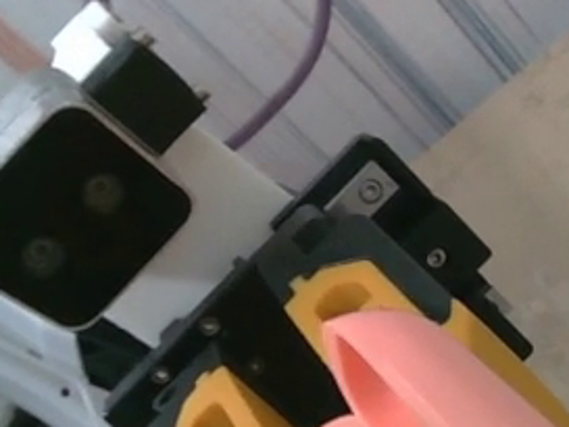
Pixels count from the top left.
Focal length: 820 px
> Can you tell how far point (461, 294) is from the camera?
20.3 cm
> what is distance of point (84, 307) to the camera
17.6 cm
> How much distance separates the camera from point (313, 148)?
76.9 cm
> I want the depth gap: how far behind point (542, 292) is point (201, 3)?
17.8 cm
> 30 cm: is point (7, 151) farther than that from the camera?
no
